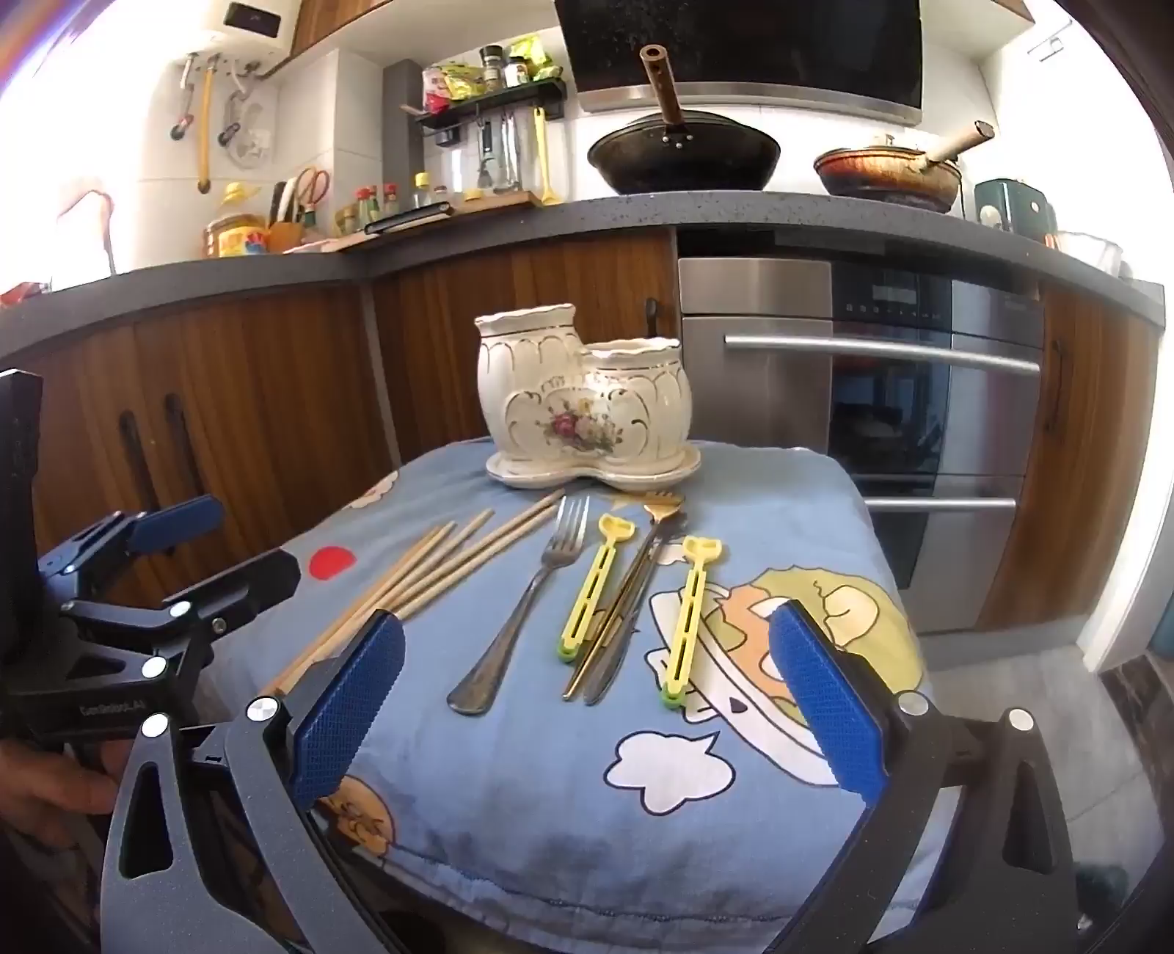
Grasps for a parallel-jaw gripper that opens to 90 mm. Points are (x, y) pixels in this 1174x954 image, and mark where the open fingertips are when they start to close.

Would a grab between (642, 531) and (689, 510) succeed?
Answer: No

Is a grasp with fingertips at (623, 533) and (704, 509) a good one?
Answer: Yes

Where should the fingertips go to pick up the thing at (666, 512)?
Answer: [[615, 530], [710, 508]]

